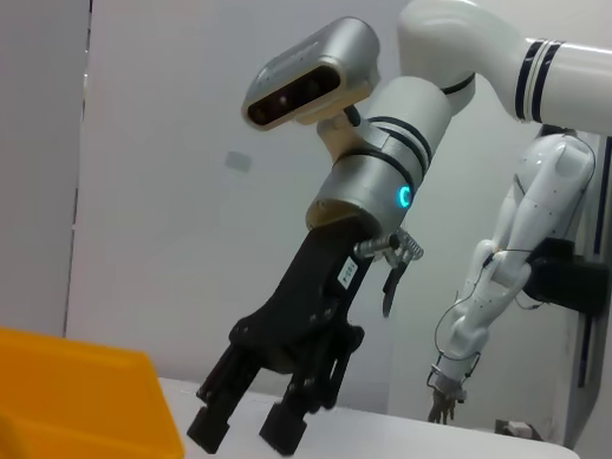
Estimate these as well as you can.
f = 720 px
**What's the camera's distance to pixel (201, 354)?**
Estimated at 0.89 meters.

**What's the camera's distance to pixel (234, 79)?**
Estimated at 0.86 meters.

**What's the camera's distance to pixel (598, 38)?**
Estimated at 2.49 meters.

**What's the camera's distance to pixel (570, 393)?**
Estimated at 2.07 meters.

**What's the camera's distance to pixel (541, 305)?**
Estimated at 2.48 meters.

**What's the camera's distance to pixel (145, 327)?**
Estimated at 0.90 meters.

